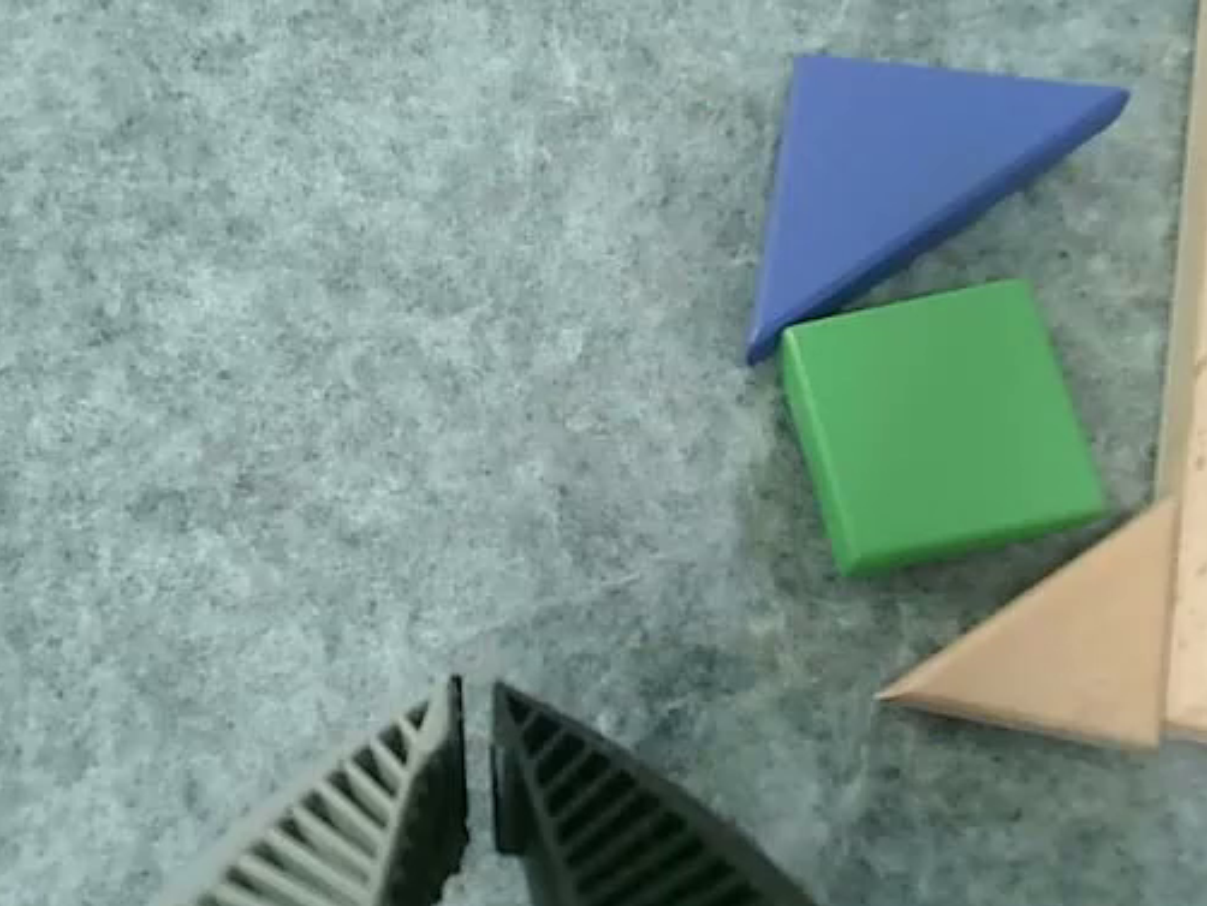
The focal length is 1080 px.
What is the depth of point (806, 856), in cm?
14.4
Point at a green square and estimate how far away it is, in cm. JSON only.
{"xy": [943, 426], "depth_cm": 14.6}
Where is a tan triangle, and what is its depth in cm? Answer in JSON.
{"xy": [1063, 657], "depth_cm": 13.9}
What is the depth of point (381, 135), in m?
0.17
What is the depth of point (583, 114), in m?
0.17
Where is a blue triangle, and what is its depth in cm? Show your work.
Location: (895, 169)
Edges: (828, 57), (946, 238)
Size in pixels = sqrt((946 - 828)**2 + (238 - 57)**2) = 216 px
Real size ~ 3.2 cm
Distance = focal length * real size / size in pixels = 1080 * 3.2 / 216 = 16.0 cm
